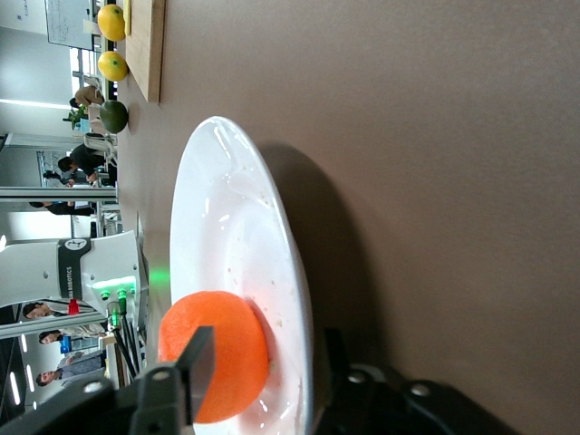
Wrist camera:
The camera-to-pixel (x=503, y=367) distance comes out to 9.3 centimeters.
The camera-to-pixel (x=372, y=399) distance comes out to 10.5 centimeters.
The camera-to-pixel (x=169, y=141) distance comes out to 45.1 centimeters.
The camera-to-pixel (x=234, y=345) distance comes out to 18.5 centimeters.
